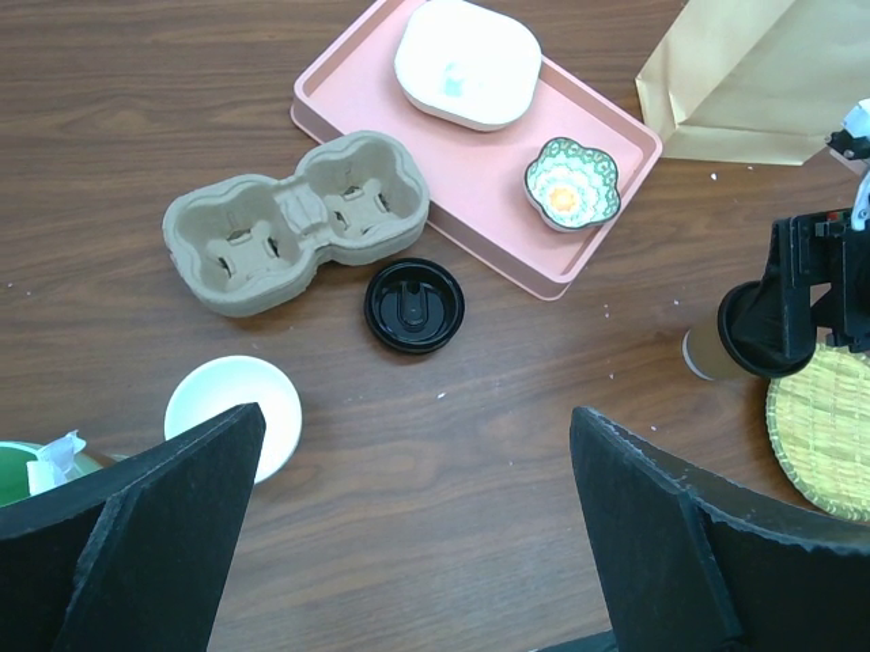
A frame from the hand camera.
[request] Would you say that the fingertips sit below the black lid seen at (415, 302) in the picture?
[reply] yes
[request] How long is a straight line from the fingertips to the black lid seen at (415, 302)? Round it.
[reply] 35 cm
